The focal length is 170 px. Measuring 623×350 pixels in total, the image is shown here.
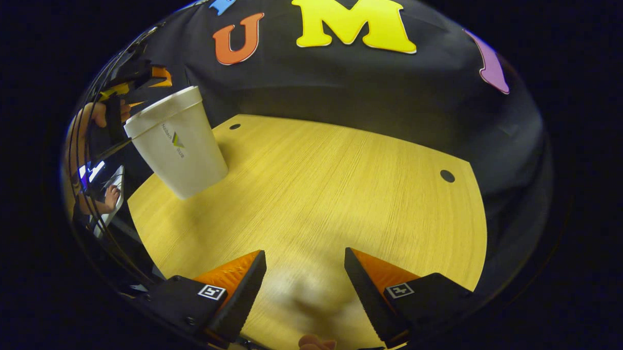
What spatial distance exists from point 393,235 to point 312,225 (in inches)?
6.13

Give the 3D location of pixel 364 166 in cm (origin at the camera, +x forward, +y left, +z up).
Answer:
(40.8, -13.7, 2.5)

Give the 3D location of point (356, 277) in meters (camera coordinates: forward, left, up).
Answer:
(0.105, -0.037, -0.093)

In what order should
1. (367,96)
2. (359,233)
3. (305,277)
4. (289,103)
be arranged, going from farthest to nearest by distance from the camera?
(289,103) → (367,96) → (359,233) → (305,277)

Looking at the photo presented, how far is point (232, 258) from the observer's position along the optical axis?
0.241 meters

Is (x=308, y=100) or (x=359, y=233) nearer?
(x=359, y=233)

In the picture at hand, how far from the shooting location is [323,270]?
22.4 cm

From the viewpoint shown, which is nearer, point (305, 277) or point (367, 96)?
point (305, 277)

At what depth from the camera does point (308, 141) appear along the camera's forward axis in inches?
20.07

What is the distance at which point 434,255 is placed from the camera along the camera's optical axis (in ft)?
0.677

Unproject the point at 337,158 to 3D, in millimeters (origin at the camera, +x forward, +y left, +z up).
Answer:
(439, -71, 51)

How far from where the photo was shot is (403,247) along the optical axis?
0.235 meters

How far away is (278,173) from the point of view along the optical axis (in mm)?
407

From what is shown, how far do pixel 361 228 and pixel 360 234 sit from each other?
0.043 ft

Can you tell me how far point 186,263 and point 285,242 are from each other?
0.235 meters

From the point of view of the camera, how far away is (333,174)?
0.394 m

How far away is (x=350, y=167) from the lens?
408mm

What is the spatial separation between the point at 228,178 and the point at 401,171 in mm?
460

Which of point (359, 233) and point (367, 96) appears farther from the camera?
point (367, 96)

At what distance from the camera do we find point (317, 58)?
1.278 ft

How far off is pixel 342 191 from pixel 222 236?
0.278 meters

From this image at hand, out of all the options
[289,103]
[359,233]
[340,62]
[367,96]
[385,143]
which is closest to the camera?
[359,233]

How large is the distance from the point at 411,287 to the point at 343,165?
1.215 feet
